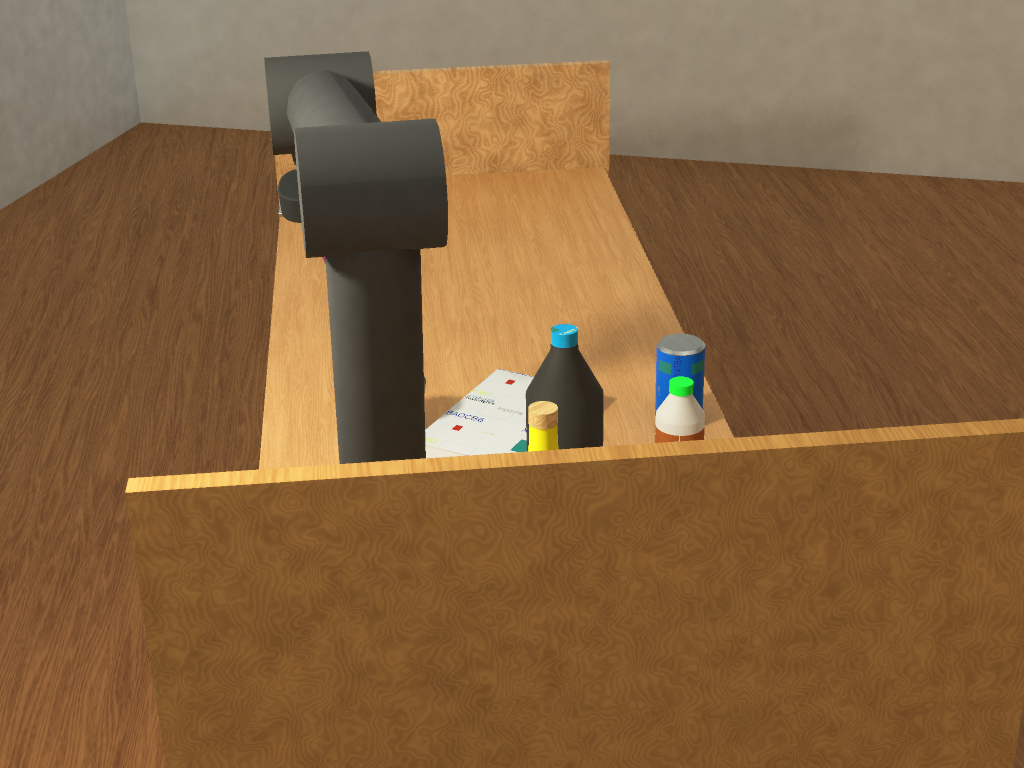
Q1. Need depth of the point at (x=522, y=375) from the camera. In metres, please. Tell me briefly.
A1. 2.29 meters from the camera.

Q2. Distance of the point at (x=683, y=386) from the lens? In metres, please. Tell me briefly.
A2. 1.97 meters.

Q3. how far away is the point at (x=892, y=730) from the camera in this shot
In metres, please. Tell me briefly.
A3. 1.24 meters, roughly.

Q4. Looking at this photo, is the point at (x=482, y=408) or the point at (x=531, y=295) farther from where the picture was taken? Tell me briefly.
A4. The point at (x=531, y=295), by depth.

Q5. What's the depth to the point at (x=488, y=401)? In metres, please. Answer in a sentence.
A5. The point at (x=488, y=401) sits about 2.22 meters away.

Q6. camera to the point at (x=636, y=382) distance pls
In metres, please. Answer in a sentence.
A6. The depth is 2.32 meters.

